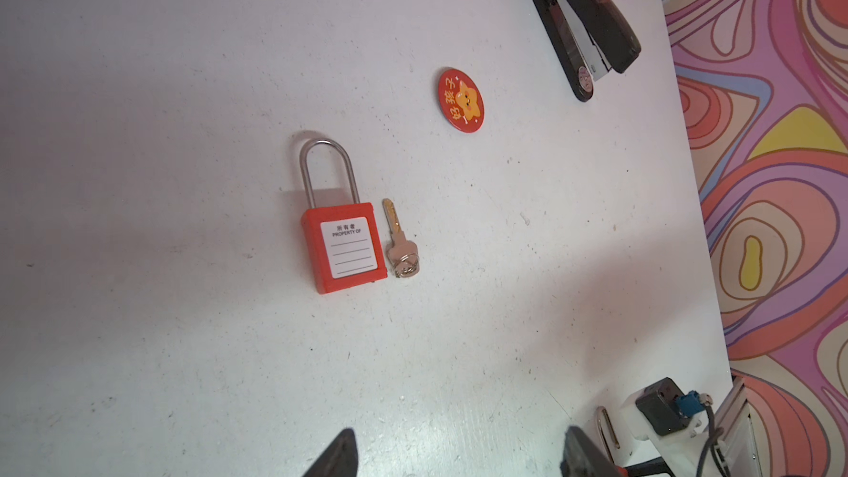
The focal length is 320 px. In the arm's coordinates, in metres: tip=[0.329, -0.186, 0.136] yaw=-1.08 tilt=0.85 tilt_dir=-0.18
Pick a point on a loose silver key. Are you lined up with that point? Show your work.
Loose silver key: pixel (400, 242)
Going straight down, the gripper lands at: (336, 386)
Offset right in the image ≈ 0.038 m
Offset up in the image ≈ 0.088 m
Image right, in the arm's axes = (cos(yaw), sin(yaw)) = (cos(-1.08), sin(-1.08)) = (0.471, -0.882)
Image up, in the arm's axes = (-sin(yaw), cos(yaw)) = (0.882, 0.471)
Move = offset right × image right + offset up × image up = 0.038 × (0.471, -0.882) + 0.088 × (0.882, 0.471) = (0.096, 0.008) m
New position = tip + move = (0.329, -0.186) + (0.096, 0.008) = (0.425, -0.178) m
Distance to move = √(0.096² + 0.008²) = 0.096 m
Lined up (within 0.02 m)? 0.096 ≥ 0.02, so no
